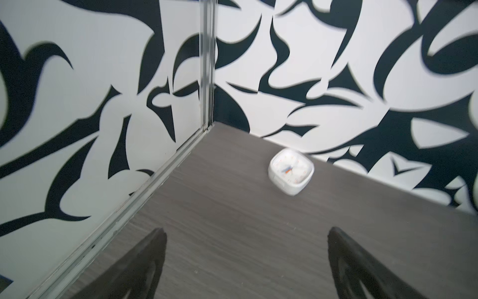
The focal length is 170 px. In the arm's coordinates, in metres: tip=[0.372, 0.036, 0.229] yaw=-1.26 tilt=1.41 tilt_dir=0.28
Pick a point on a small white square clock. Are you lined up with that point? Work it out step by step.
Small white square clock: pixel (290, 171)
Where the gripper would land if it went straight down: below the picture
Offset right in the picture ≈ 0.150 m
Offset up in the picture ≈ 0.237 m
Picture right, in the arm's axes = (cos(yaw), sin(yaw)) = (cos(-1.26), sin(-1.26)) = (0.306, -0.952)
Picture up, in the arm's axes = (-sin(yaw), cos(yaw)) = (0.952, 0.306)
Move = offset right × picture right + offset up × picture up = 0.150 × (0.306, -0.952) + 0.237 × (0.952, 0.306) = (0.272, -0.070) m
New position = tip + move = (0.372, 0.036) + (0.272, -0.070) = (0.644, -0.034) m
Length of the move = √(0.272² + (-0.070)²) = 0.281 m
Lined up (within 0.02 m)? 0.281 ≥ 0.02, so no
